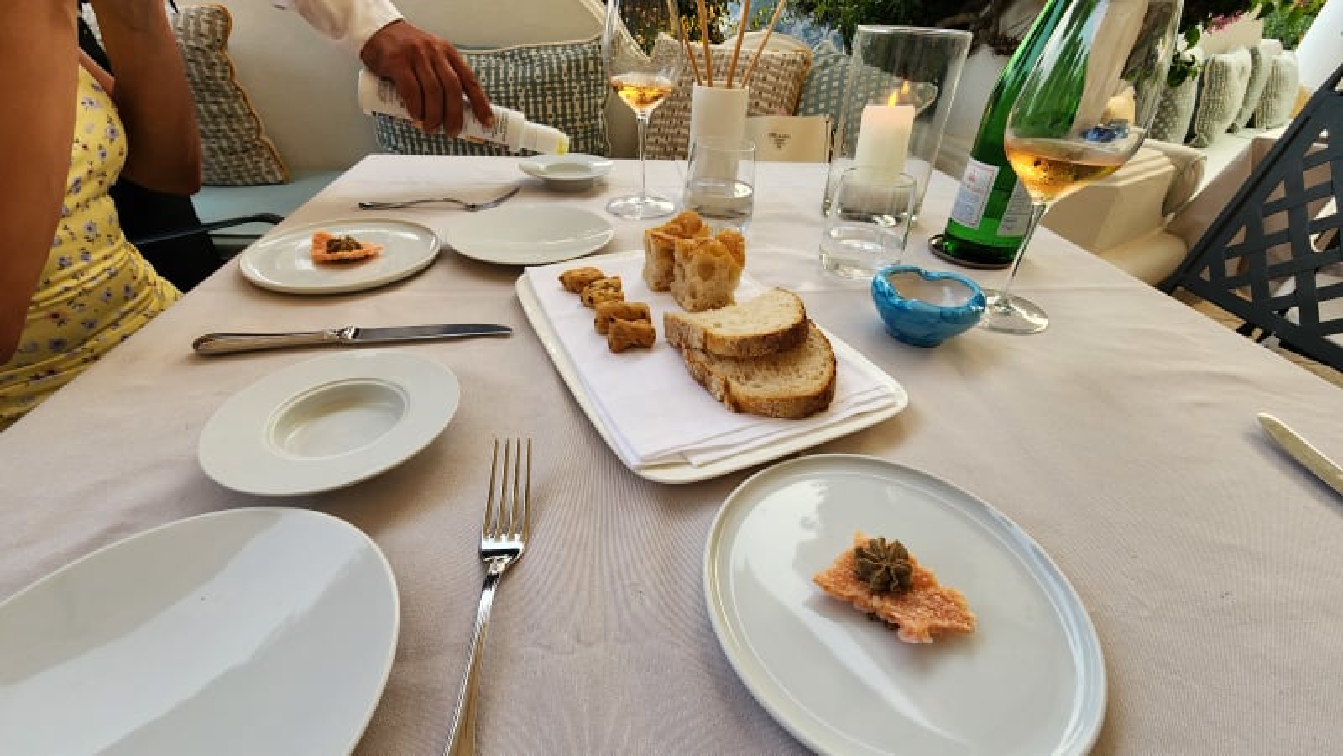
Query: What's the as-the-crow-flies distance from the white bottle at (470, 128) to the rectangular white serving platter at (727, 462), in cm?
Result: Roughly 53.5 centimetres
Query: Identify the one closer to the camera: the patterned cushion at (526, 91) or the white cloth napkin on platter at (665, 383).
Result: The white cloth napkin on platter
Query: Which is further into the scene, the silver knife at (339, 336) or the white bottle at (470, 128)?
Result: The white bottle
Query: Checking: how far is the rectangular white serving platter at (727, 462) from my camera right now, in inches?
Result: Roughly 15.7 inches
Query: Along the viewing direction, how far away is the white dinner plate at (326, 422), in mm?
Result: Roughly 419 millimetres
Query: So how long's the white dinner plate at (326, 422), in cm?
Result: Roughly 16.1 centimetres
